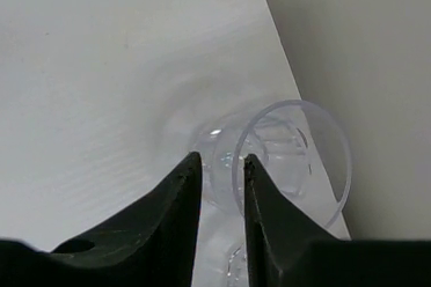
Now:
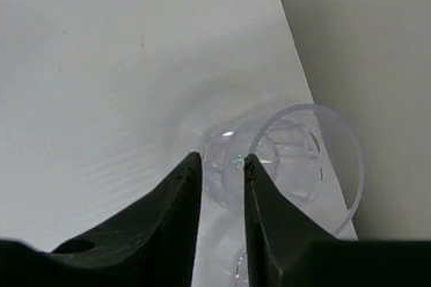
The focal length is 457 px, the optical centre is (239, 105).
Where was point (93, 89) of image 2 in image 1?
[78, 91]
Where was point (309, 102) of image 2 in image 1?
[297, 98]
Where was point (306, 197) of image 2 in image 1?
[295, 192]
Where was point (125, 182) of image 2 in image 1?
[113, 183]
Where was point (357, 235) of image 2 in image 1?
[349, 231]
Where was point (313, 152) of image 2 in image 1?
[301, 148]
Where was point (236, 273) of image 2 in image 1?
[228, 271]
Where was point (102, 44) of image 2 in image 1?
[86, 46]
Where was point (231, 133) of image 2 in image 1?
[218, 131]
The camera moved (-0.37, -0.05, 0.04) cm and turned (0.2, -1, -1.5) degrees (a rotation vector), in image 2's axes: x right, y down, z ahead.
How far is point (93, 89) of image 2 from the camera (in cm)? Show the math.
In image 1: (78, 91)
Lens distortion: small
Corrected for the turn = (78, 91) rotated by (-0.2, 1, 1.5) degrees = (87, 89)
Parallax in x = 87 − 93 = -6 px, too small to triangulate
Depth ≈ 29.2 cm
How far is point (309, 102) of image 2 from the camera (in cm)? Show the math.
In image 1: (297, 98)
Lens distortion: small
Corrected for the turn = (297, 98) rotated by (-0.2, 1, 1.5) degrees = (305, 101)
Parallax in x = 305 − 309 = -4 px, too small to triangulate
Depth ≈ 37.1 cm
